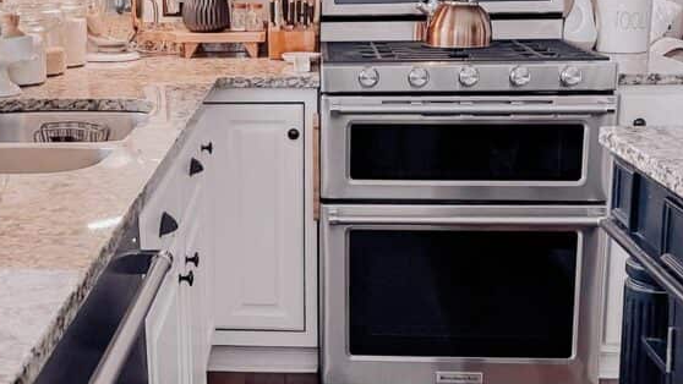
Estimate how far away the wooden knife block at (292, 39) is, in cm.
301.0
